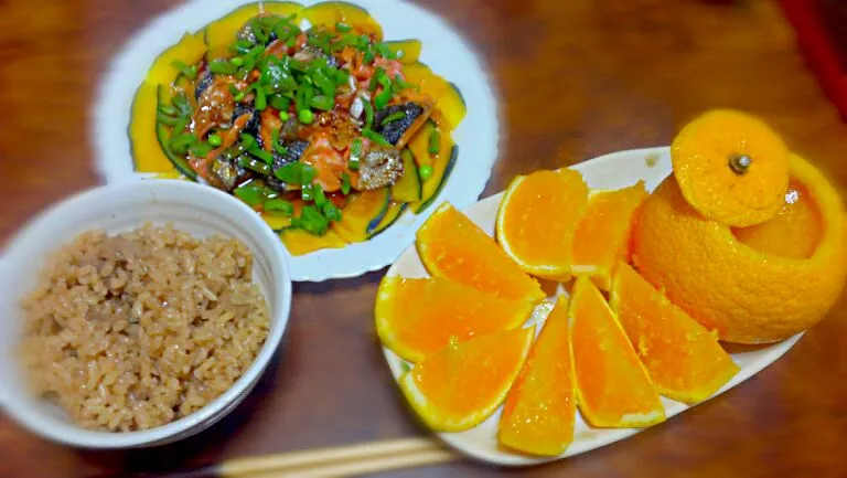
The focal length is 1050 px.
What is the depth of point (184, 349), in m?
0.419
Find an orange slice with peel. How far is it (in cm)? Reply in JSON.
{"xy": [543, 393], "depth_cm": 43.1}
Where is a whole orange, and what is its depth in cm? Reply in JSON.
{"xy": [741, 267], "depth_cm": 42.0}
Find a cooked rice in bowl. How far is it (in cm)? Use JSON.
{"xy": [142, 326], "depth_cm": 42.3}
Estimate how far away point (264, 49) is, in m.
0.542
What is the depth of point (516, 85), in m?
0.580
